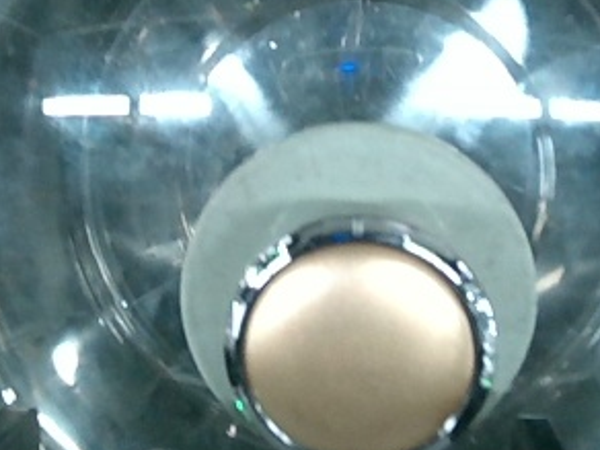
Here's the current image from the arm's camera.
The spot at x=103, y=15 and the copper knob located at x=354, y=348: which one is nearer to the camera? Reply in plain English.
Of the spot at x=103, y=15 and the copper knob located at x=354, y=348, nearest the camera position is the copper knob located at x=354, y=348.
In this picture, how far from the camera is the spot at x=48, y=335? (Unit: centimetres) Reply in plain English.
The distance between the lens and the spot at x=48, y=335 is 21.8 cm.
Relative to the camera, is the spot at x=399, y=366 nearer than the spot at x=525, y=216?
yes
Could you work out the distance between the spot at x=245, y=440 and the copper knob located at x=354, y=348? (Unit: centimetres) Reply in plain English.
From the spot at x=245, y=440 to the copper knob located at x=354, y=348 it is 9.0 cm.
